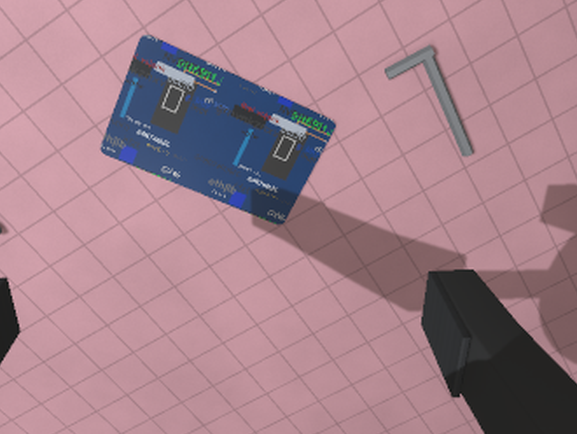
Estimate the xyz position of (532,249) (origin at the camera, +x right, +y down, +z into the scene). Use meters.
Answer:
(0.116, 0.015, 0.258)

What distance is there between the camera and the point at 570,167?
0.239 m

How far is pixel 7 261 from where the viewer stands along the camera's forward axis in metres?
0.244

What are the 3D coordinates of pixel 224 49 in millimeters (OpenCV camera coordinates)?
(-25, -66, 207)

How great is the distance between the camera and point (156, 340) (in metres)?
0.269

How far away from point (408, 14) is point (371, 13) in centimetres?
1.4

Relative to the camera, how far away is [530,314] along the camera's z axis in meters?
0.275

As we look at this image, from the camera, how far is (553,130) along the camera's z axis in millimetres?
231

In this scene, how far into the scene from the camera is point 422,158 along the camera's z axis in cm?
23.3

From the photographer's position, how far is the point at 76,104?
213 mm

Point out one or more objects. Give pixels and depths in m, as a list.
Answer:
- hex key (439, 90): 0.215 m
- card (214, 132): 0.221 m

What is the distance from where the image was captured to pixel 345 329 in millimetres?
273
